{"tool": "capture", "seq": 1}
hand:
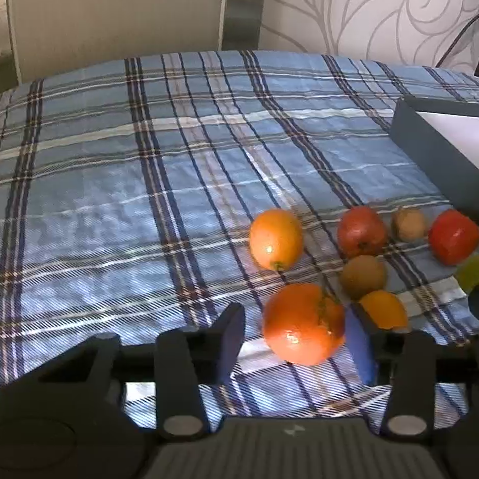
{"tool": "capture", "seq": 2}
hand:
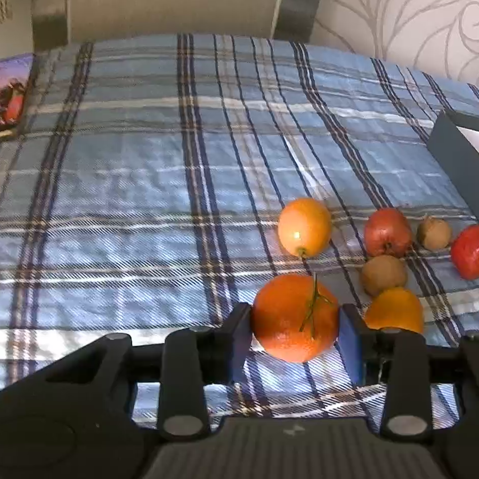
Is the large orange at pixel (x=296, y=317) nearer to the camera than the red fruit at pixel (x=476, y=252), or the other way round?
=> the large orange
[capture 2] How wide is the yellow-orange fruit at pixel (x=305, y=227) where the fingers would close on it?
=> approximately 1.2 inches
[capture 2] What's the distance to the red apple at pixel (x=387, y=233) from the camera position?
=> approximately 8.6 inches
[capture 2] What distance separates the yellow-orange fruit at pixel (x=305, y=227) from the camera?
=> approximately 8.1 inches
